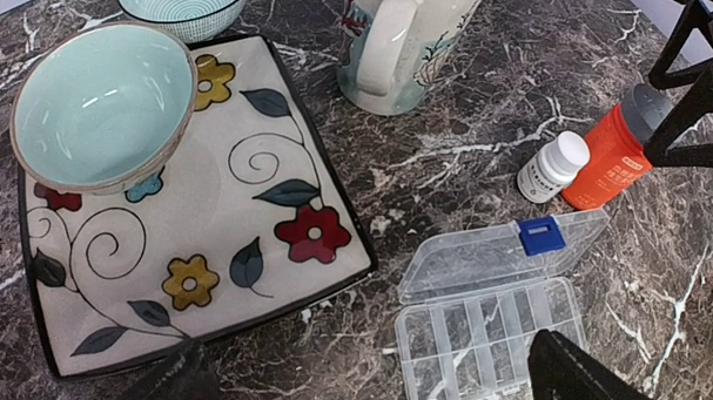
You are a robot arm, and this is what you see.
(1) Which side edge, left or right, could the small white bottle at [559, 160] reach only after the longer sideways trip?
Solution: left
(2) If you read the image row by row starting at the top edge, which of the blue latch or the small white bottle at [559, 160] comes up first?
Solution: the small white bottle
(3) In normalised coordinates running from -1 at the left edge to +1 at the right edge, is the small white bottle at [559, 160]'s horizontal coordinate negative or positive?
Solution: positive
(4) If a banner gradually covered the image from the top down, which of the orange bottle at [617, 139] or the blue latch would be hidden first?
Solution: the orange bottle
